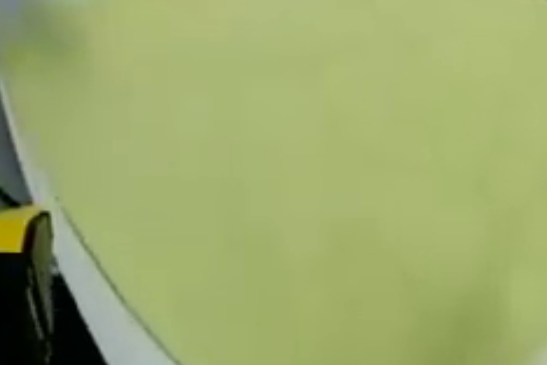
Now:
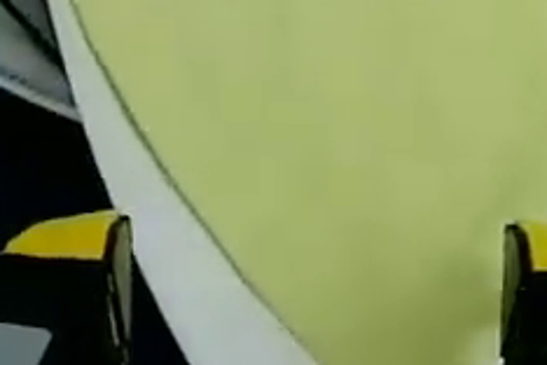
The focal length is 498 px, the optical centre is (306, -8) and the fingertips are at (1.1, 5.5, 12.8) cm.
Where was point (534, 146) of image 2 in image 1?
[492, 263]
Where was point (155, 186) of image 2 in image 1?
[142, 344]
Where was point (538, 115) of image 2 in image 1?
[491, 237]
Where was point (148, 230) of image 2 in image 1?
out of view
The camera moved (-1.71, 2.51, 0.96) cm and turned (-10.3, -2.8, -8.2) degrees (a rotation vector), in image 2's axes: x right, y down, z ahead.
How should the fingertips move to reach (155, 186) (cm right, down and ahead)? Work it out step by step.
Same point in image 1: (142, 344)
Lens distortion: too large to triangulate
Depth ~ 15.9 cm
Right of the camera ~ -5.3 cm
Down from the camera ~ 6.8 cm
From the fingertips = (right, down, depth) - fingertips = (-5.3, 6.8, 15.9) - (1.1, 5.5, 12.8) = (-6.4, 1.3, 3.1) cm
Between the fingers? no
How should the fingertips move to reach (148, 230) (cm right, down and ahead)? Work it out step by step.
Same point in image 1: out of view, so can't triangulate
Depth ~ 14.9 cm
Right of the camera ~ -5.4 cm
Down from the camera ~ 8.1 cm
From the fingertips = (right, down, depth) - fingertips = (-5.4, 8.1, 14.9) - (1.1, 5.5, 12.8) = (-6.5, 2.6, 2.1) cm
Between the fingers? no
